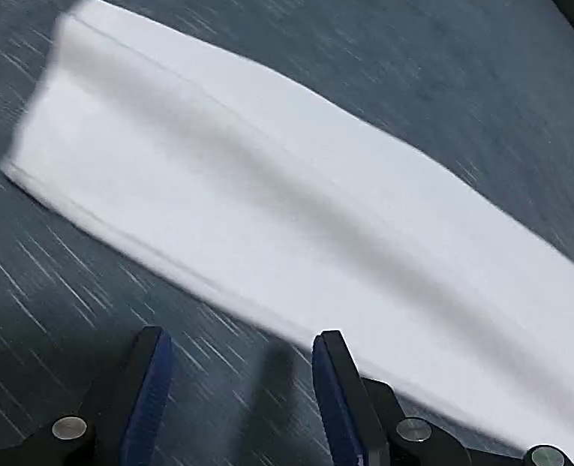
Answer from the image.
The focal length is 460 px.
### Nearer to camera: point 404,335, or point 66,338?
point 66,338

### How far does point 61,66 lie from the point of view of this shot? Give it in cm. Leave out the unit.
14.0

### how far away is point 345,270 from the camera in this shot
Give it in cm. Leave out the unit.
16.1

